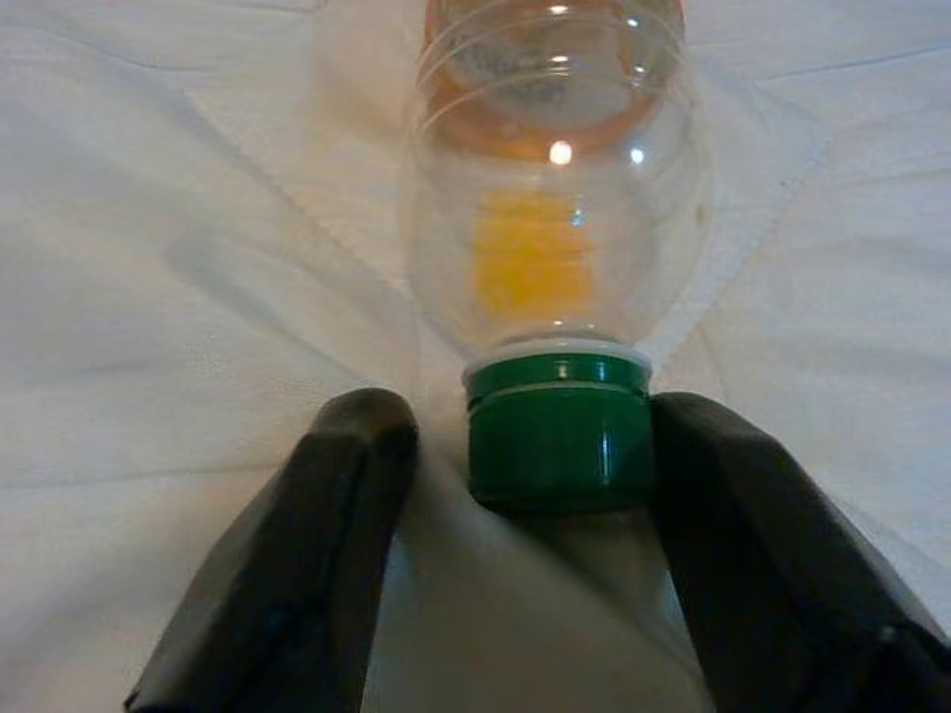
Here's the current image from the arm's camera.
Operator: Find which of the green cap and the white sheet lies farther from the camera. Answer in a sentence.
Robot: My answer is the white sheet.
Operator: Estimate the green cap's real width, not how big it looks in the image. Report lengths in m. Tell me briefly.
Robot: 0.027 m, roughly.
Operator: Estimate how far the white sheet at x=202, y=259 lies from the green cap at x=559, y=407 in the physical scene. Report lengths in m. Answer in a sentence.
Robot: It comes to 0.074 m.
